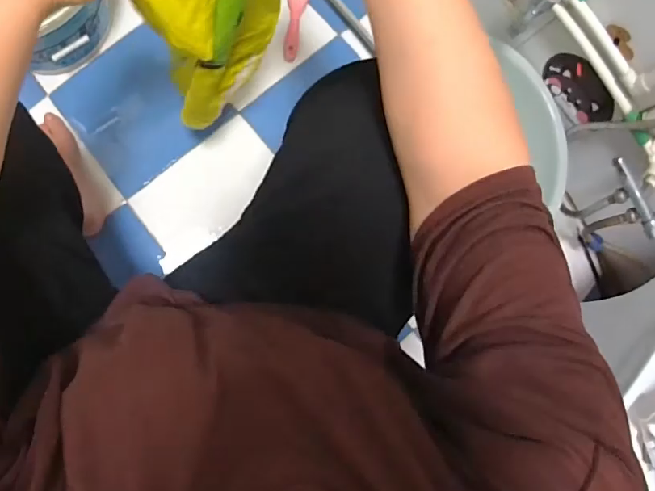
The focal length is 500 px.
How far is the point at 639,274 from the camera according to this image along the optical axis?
779 millimetres

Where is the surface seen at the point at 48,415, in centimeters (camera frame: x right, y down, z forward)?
(-15.7, 10.8, 25.2)

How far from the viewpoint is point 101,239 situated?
2.544 ft

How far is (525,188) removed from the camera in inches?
13.11

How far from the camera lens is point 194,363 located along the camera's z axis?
28.8cm

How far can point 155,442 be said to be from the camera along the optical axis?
23.1 centimetres

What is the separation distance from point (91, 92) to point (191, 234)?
335 mm

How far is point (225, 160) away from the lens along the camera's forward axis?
2.716ft

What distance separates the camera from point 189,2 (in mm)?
401

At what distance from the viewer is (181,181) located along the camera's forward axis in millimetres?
803

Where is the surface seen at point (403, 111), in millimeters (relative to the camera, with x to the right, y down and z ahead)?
(57, -93, 347)

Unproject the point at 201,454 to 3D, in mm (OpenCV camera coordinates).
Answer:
(-56, 105, 228)

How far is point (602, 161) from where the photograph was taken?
2.554ft
